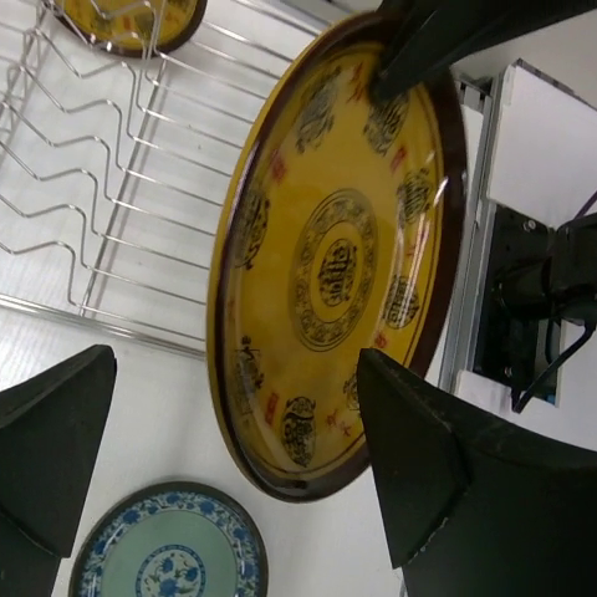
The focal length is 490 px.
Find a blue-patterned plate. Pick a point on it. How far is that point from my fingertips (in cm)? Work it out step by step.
Where the fingertips would meet: pixel (233, 358), depth ≈ 14.9 cm
Blue-patterned plate: pixel (178, 540), depth ≈ 38.4 cm
Ahead = object depth - fingertip depth = 38.4 - 14.9 = 23.5 cm
Right of the fingertips ≈ -5.2 cm
Down from the fingertips ≈ 17.1 cm
Distance = √(ahead² + right² + down²) = √(23.5² + (-5.2)² + 17.1²) = 29.5 cm
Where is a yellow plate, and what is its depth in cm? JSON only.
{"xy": [128, 30], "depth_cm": 42.7}
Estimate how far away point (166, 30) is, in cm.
42.0
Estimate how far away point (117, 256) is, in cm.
41.6
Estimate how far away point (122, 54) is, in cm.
43.8
